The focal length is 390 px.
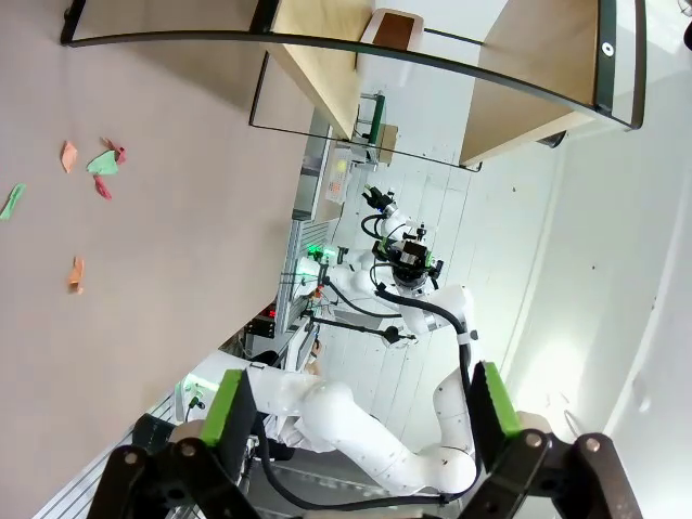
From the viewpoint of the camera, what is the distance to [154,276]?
0.402 m

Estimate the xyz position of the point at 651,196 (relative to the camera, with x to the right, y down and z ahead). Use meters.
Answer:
(2.001, -0.444, 2.001)

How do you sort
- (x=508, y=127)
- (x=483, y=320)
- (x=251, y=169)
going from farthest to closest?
(x=483, y=320) → (x=251, y=169) → (x=508, y=127)

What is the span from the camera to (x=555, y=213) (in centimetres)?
341.8

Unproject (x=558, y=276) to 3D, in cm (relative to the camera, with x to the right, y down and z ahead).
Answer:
(190.1, 13.8, 315.9)

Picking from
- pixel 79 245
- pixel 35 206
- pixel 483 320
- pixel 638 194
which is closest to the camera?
pixel 35 206

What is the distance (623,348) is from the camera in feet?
6.604

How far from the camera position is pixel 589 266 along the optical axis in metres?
2.666

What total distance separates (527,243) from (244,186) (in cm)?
354.7

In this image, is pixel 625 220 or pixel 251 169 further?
pixel 625 220

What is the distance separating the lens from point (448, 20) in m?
2.527

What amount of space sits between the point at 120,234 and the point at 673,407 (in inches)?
93.72

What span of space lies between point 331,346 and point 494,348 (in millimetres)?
1683

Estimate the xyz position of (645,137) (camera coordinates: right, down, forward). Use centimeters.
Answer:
(212.3, -90.8, 211.3)

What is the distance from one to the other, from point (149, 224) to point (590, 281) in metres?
3.055

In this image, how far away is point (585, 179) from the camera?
296.0 cm

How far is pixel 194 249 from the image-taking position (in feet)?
1.608

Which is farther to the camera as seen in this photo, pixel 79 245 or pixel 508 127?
pixel 508 127

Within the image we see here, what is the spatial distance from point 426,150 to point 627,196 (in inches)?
76.76

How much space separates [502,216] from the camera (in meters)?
3.620

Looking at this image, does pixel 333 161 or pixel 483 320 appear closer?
pixel 333 161

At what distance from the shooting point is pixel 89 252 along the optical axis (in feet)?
0.932

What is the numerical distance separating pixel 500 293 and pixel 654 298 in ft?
6.147
